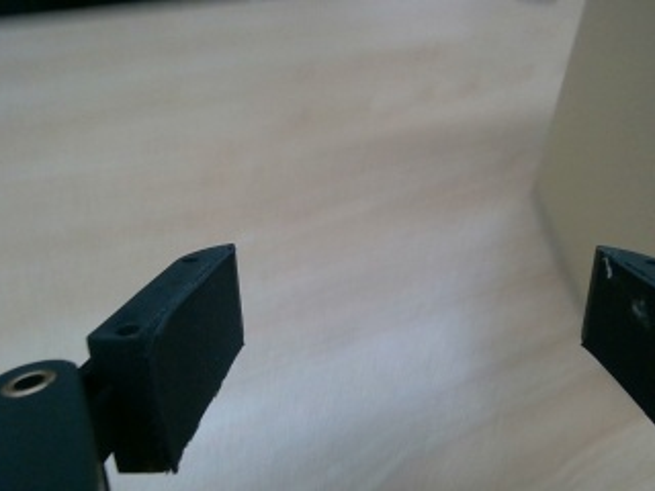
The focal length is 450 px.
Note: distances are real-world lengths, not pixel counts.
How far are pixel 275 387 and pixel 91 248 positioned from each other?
11.4cm

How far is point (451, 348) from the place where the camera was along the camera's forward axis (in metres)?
0.164

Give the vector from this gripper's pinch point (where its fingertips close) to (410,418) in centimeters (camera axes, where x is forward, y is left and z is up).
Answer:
(3.5, -0.8, -5.1)

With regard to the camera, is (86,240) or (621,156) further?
(86,240)

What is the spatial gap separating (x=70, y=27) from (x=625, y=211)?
0.439 meters

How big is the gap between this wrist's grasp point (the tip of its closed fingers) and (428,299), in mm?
74

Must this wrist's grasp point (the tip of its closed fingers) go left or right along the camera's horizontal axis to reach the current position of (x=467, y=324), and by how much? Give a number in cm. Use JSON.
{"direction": "right", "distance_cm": 3.5}

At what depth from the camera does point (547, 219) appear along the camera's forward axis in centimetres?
21.0

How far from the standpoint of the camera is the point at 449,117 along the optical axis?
277 millimetres

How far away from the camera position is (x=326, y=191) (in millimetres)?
232

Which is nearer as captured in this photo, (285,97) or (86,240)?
(86,240)

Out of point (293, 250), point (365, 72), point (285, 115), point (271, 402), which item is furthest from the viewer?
point (365, 72)

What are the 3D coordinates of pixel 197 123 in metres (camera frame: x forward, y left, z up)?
(0.282, 0.079, 0.075)

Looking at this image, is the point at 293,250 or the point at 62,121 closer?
the point at 293,250

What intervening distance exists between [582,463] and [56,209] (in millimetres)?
251

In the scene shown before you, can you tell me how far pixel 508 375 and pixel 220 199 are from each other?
0.158 meters

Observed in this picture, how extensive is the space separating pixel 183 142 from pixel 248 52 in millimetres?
125

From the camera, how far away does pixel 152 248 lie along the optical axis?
8.23 inches

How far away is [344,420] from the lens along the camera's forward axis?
14.9cm

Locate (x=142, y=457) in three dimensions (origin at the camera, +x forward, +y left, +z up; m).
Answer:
(0.072, 0.029, -0.033)

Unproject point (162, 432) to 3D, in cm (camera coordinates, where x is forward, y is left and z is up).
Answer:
(7.1, 2.5, -2.9)

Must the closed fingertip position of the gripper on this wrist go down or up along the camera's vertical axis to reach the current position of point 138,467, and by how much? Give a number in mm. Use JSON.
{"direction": "down", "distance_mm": 27}

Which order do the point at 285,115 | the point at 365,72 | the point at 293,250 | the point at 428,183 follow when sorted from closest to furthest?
1. the point at 293,250
2. the point at 428,183
3. the point at 285,115
4. the point at 365,72

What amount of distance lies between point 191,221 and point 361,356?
0.109 m

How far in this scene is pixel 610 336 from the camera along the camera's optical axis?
85 mm

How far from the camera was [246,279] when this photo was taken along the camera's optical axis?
0.637 feet

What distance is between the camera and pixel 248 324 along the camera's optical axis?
178mm
